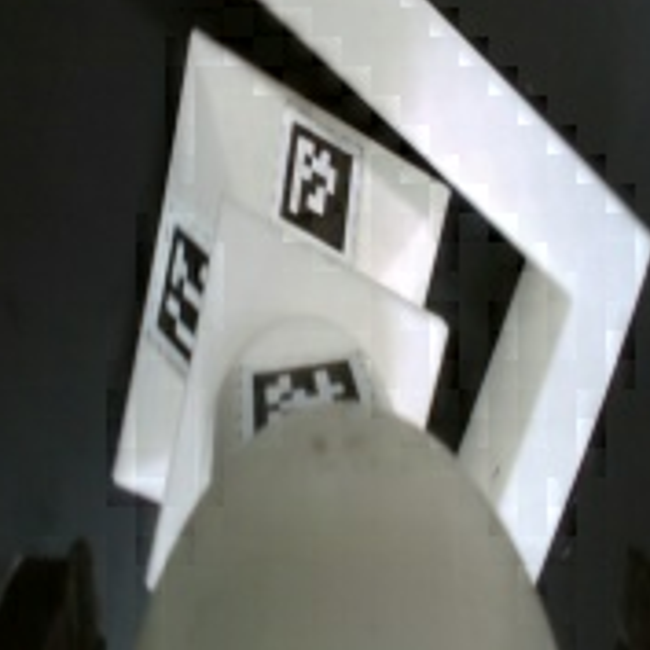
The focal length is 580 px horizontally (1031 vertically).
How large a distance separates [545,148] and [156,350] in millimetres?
121

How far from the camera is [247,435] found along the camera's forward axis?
0.102 meters

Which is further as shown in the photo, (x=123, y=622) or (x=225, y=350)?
(x=123, y=622)

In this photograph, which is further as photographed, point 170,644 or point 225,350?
point 225,350

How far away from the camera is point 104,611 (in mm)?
204

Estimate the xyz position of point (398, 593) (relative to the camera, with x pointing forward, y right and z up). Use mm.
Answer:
(62, 8, -16)

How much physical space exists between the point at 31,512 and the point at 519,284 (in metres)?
0.172

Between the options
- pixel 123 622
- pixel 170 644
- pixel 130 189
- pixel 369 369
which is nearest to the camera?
pixel 170 644

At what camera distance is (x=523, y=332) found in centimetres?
19.6

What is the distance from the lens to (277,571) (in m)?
0.063

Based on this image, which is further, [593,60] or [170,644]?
[593,60]

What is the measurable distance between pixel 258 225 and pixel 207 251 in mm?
49

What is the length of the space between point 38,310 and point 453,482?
155 millimetres

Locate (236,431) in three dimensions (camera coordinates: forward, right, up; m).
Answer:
(0.105, -0.016, -0.011)

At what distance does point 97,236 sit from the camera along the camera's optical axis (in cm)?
18.4

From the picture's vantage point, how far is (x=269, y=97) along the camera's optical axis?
0.174 meters

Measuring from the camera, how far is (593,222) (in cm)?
17.4

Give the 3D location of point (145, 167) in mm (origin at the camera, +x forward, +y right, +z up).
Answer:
(182, -57, 28)

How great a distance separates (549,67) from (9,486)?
196 mm

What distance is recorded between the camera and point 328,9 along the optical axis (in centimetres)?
15.3

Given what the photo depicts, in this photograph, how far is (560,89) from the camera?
0.197 metres

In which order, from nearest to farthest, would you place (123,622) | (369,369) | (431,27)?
(369,369) < (431,27) < (123,622)

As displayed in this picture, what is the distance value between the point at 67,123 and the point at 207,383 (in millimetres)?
83
